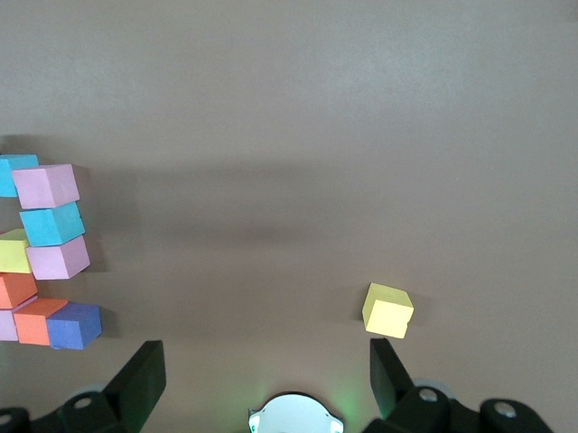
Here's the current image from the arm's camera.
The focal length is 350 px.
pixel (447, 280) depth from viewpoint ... 0.59 m
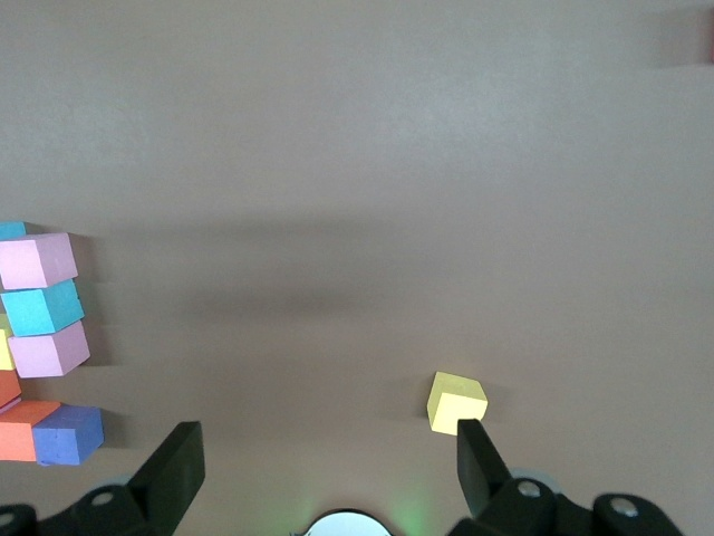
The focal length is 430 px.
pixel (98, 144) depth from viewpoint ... 0.56 m
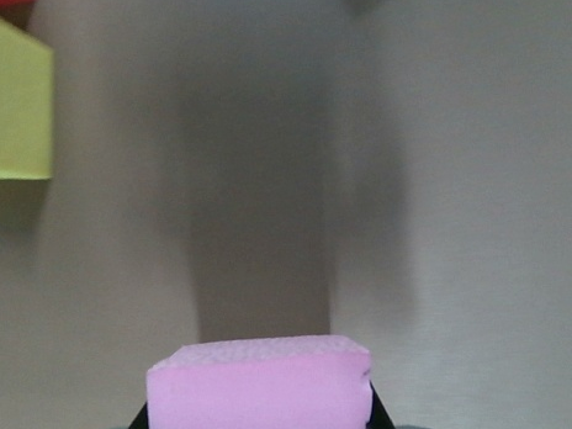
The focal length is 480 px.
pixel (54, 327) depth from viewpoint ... 0.23 m
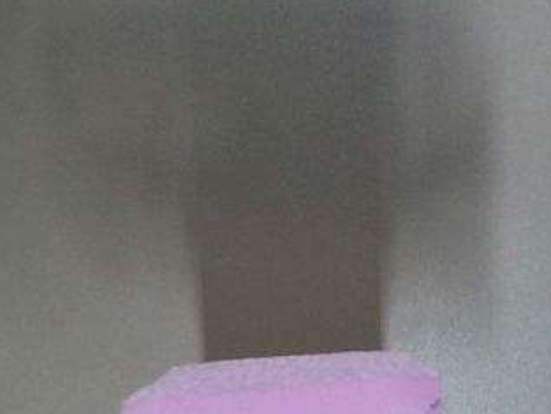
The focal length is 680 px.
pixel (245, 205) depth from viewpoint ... 0.23 m
